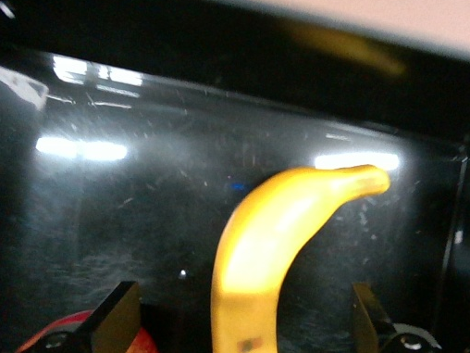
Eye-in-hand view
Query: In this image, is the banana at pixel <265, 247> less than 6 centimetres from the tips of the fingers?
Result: yes
